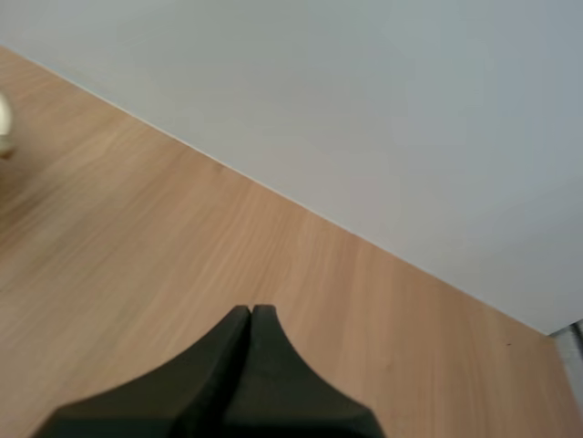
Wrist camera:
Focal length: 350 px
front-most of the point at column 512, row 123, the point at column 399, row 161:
the point at column 512, row 123
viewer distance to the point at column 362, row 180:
43.4cm
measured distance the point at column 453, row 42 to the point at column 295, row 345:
31.9cm
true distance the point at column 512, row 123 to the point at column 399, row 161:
11.6cm
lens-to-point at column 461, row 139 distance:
37.0cm
